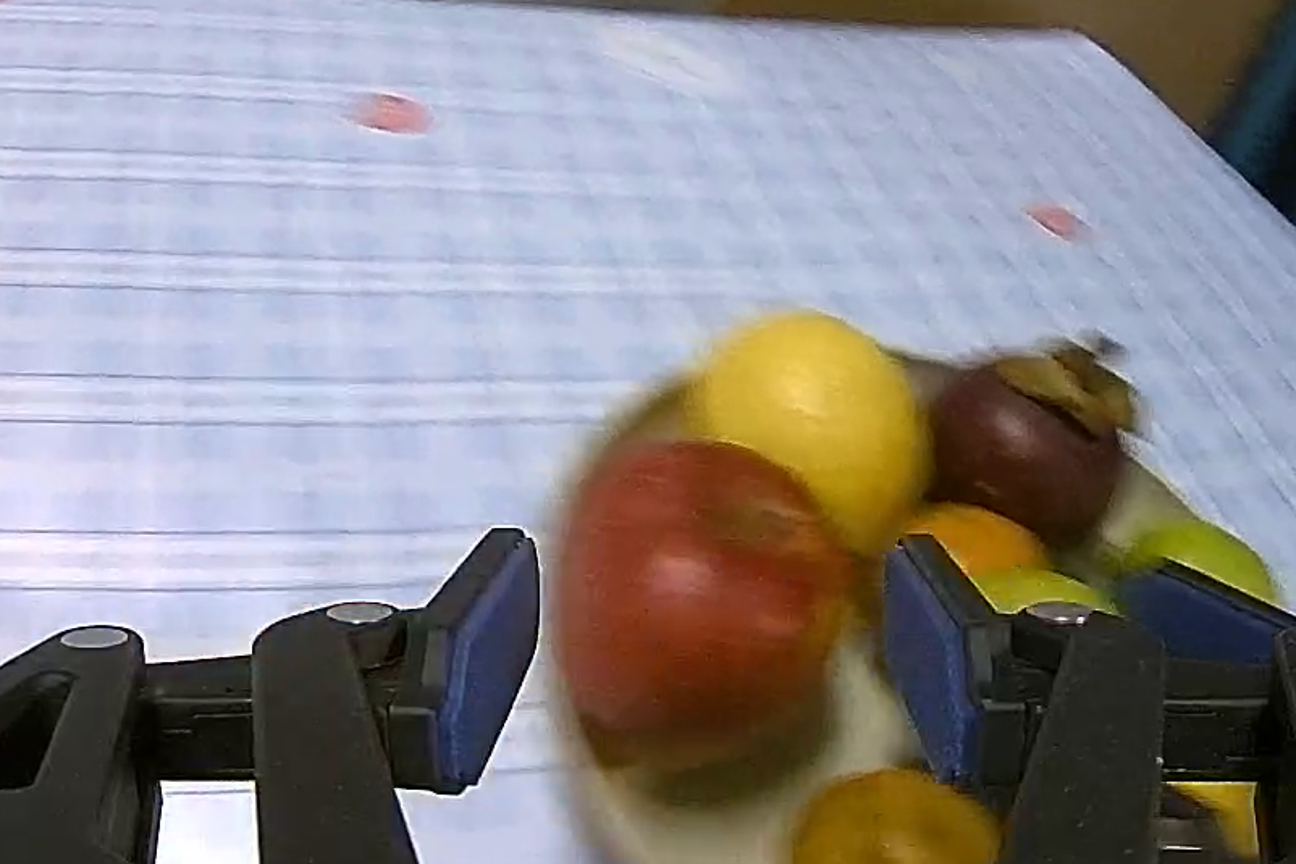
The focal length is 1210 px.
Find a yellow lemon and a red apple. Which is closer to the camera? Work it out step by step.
Yellow lemon: at (812, 394), depth ~ 26.8 cm
Red apple: at (705, 577), depth ~ 21.0 cm
Compare the depths: 21.0 < 26.8
Answer: red apple
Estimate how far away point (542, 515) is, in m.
0.287
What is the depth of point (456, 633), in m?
0.104
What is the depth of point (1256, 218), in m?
0.548
